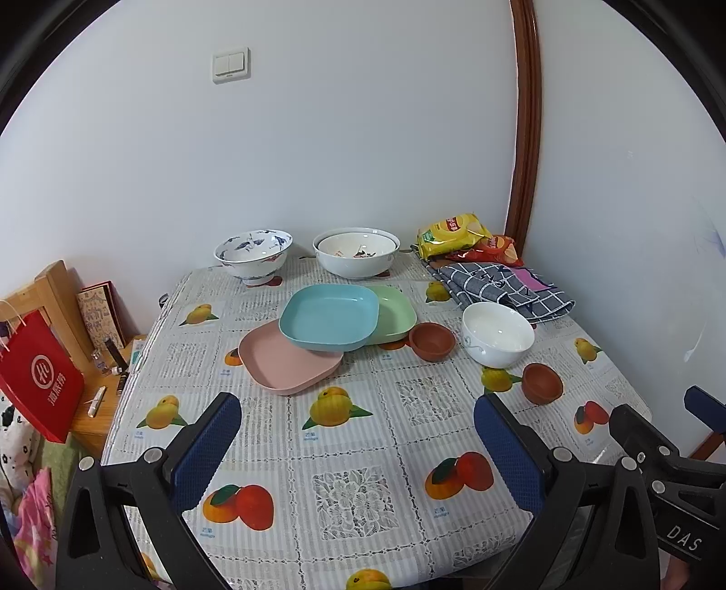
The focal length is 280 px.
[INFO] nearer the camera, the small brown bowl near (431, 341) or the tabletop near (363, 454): tabletop
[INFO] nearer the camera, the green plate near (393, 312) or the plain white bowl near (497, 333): plain white bowl
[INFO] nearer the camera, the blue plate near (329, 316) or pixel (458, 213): blue plate near (329, 316)
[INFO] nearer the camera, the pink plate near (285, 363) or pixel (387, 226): pink plate near (285, 363)
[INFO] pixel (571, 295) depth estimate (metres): 0.604
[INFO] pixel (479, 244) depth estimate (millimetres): 651
